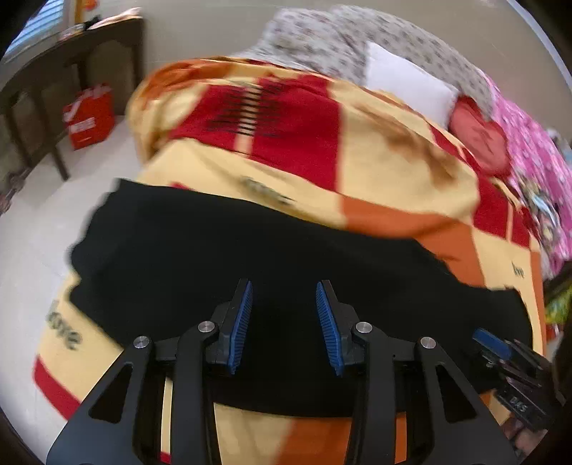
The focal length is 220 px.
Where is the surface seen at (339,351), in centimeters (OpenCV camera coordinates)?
(2.0, 4.2, 6.9)

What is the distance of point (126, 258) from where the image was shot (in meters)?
0.13

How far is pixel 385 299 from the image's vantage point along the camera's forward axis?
15.3 centimetres

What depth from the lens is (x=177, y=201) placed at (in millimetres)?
170

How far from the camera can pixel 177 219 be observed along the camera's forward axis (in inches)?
6.43

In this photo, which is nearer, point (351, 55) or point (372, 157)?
point (372, 157)

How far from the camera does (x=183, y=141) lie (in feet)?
0.82

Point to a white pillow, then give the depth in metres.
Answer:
(404, 79), 0.549 metres

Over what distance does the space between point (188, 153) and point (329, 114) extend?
19.0cm

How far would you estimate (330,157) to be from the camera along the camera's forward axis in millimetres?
268

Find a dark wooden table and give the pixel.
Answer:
[72, 54]

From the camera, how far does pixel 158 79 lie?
0.33m

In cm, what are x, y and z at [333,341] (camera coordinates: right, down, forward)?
(2.0, 4.2, 7.8)

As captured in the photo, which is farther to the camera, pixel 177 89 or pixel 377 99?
pixel 377 99

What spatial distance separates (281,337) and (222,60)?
0.67 metres

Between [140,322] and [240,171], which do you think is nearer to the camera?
[140,322]

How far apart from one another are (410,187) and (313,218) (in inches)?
6.39

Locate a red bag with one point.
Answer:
[89,118]

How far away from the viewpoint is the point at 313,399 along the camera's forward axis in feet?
0.36

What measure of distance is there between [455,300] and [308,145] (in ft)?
0.81
